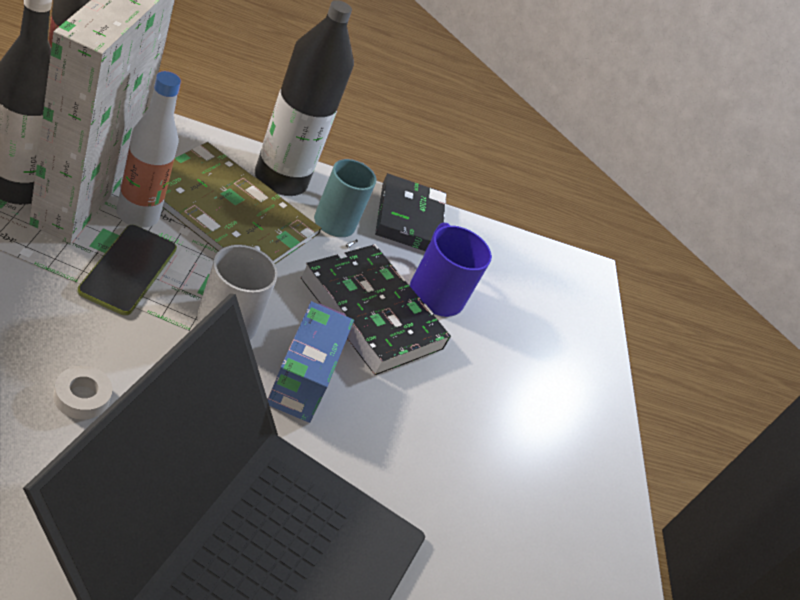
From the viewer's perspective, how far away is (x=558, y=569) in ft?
3.951

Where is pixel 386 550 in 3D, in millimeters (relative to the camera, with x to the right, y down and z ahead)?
(-16, 289, 1121)

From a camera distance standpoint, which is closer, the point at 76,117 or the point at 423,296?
the point at 76,117

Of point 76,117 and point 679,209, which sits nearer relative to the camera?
point 76,117

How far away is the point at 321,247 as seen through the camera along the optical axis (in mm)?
1455

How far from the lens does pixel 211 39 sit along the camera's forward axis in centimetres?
335.5

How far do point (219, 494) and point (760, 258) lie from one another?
106.00 inches

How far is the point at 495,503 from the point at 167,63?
236.0 cm

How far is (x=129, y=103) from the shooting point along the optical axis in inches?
49.73

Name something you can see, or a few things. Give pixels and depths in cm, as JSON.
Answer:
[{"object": "box", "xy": [409, 212], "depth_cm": 154.7}, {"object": "phone", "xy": [127, 270], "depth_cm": 127.6}]

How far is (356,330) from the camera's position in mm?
1325

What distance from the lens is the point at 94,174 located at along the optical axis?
1.251 metres

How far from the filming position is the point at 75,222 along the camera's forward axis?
126.3 centimetres

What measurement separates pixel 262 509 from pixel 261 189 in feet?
1.816

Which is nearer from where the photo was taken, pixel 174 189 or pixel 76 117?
pixel 76 117

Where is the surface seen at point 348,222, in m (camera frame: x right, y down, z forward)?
(-0.078, -0.117, 1.465)

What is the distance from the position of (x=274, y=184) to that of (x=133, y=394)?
612 mm

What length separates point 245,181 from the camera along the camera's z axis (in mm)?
1473
